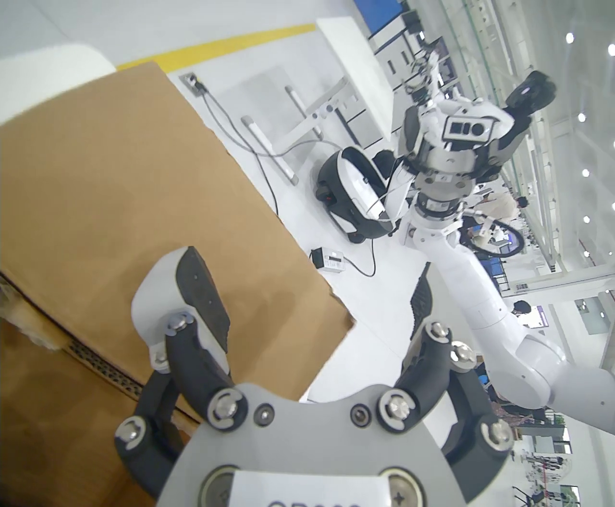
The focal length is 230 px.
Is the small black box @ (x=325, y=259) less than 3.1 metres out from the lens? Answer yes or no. yes
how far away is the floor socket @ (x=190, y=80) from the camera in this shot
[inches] Around 46.1 inches.
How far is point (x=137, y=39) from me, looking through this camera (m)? The depth is 0.986 metres.
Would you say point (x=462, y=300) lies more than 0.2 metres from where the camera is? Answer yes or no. yes
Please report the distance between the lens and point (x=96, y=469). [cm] Its depth is about 18.5 centimetres.
